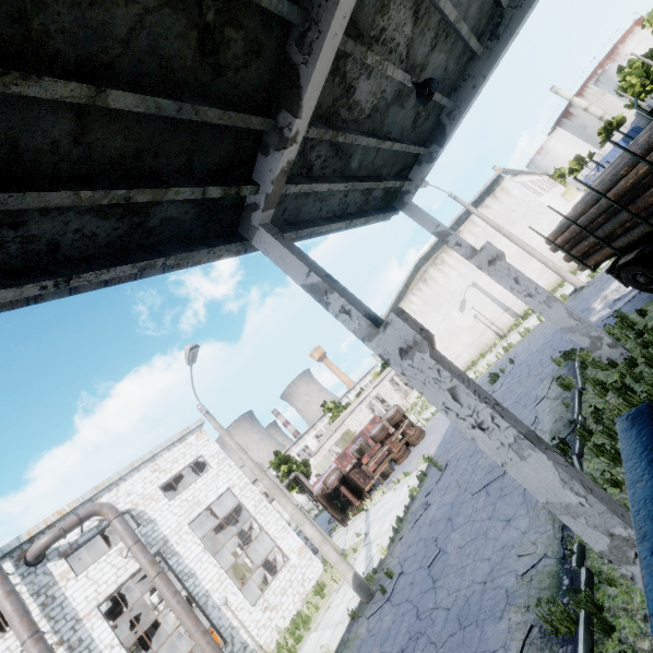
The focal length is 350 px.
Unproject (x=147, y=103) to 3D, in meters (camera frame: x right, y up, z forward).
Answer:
(-1.83, 2.28, 3.53)

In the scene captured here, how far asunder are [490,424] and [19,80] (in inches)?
240

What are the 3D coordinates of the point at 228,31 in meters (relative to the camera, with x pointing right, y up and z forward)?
(-1.13, 3.42, 3.98)

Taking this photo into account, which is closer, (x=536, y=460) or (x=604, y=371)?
(x=536, y=460)

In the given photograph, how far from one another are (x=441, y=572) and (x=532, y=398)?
23.3 ft

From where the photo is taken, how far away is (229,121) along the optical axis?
4419 mm

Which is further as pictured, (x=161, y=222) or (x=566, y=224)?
(x=566, y=224)

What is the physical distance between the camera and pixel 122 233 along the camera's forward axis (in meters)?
4.57

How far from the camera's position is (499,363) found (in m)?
21.8

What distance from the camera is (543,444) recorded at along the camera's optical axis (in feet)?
15.5

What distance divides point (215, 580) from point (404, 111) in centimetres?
2104

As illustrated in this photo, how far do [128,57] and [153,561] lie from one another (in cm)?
1893

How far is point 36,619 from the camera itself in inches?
549

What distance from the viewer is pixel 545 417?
1094cm

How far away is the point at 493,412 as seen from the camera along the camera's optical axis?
15.6 feet

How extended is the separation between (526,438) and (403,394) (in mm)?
42599

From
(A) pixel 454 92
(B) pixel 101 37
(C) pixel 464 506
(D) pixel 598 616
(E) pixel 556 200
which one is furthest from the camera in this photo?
(E) pixel 556 200

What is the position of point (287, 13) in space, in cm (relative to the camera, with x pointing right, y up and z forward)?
(-46, 373, 410)

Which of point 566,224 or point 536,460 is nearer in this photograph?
point 536,460

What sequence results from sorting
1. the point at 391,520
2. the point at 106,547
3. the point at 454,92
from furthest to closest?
1. the point at 106,547
2. the point at 391,520
3. the point at 454,92

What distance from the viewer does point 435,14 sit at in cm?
688

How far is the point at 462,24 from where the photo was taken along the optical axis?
7347 millimetres

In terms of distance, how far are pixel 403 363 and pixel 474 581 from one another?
608cm
